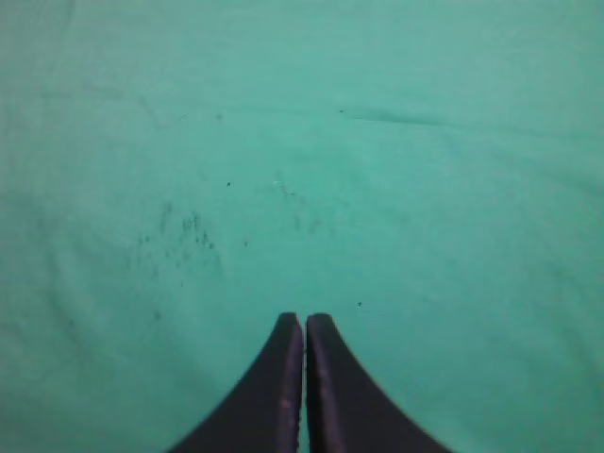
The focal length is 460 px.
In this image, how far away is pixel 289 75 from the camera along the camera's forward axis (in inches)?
13.24

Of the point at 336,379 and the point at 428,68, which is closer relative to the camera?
the point at 336,379

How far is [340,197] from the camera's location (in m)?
0.297

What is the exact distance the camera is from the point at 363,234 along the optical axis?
28.7 cm

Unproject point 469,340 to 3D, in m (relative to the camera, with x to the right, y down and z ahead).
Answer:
(0.092, 0.072, 0.259)

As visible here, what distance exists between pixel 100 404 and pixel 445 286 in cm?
20.8

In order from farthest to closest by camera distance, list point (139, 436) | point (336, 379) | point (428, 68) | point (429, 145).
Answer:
point (428, 68) → point (429, 145) → point (139, 436) → point (336, 379)

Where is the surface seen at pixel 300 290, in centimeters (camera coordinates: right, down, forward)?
(-0.2, 4.8, 27.8)

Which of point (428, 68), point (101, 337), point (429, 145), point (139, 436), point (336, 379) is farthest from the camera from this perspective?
point (428, 68)

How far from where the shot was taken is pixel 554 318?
25.9 centimetres

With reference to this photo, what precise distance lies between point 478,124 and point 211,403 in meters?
0.238

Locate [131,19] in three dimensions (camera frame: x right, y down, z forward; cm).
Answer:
(-13.7, -15.2, 37.2)

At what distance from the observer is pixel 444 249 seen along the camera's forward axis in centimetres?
27.8

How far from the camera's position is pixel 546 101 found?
1.008 ft

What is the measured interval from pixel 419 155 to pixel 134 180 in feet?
0.630

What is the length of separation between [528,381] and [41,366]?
0.901 feet

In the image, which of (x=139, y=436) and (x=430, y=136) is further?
(x=430, y=136)

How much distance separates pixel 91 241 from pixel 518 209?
27.0 cm

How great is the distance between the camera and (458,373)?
0.831 ft

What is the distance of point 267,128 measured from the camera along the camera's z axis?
0.322m

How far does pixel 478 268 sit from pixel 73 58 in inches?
13.08

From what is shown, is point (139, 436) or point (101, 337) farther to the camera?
point (101, 337)

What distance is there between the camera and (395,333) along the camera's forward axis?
26.4 centimetres
